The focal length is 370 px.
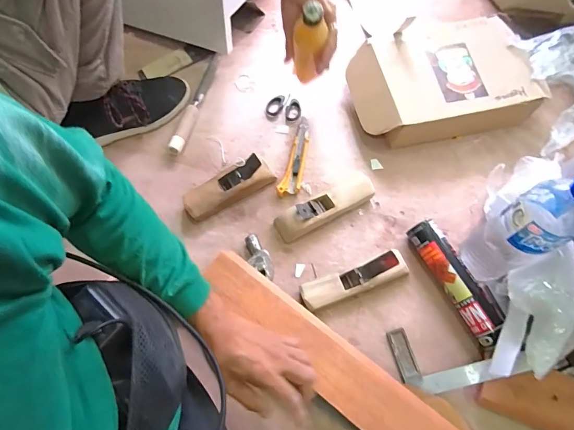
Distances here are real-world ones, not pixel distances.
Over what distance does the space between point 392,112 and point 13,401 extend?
2.116 feet

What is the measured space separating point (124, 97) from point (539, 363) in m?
0.762

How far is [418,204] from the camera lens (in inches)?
26.33

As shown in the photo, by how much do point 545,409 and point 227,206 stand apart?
1.844ft

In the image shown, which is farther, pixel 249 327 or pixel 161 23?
pixel 161 23

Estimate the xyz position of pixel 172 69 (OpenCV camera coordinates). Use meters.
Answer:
(-0.248, -0.313, 0.796)

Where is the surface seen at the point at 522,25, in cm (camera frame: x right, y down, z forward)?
(50.9, -41.0, 84.6)

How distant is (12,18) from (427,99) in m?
0.623

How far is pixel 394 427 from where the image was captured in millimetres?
494

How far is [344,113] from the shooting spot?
0.746 m

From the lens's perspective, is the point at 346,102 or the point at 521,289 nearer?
the point at 521,289

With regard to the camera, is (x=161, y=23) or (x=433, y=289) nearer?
(x=433, y=289)

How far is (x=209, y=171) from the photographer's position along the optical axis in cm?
69.9

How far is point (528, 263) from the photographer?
506 millimetres

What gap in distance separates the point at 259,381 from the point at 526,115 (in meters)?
0.661

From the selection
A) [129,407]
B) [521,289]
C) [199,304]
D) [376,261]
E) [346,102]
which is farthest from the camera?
[346,102]

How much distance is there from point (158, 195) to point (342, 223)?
1.106 ft

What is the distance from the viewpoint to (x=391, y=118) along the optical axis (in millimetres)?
662

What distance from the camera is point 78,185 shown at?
298mm

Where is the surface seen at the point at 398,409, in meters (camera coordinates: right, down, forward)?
(0.152, 0.268, 0.503)

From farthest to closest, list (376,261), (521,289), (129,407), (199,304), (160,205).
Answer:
(160,205) > (376,261) > (521,289) > (199,304) > (129,407)

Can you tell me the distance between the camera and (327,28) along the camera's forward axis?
582 mm

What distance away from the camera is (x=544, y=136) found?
69.6cm
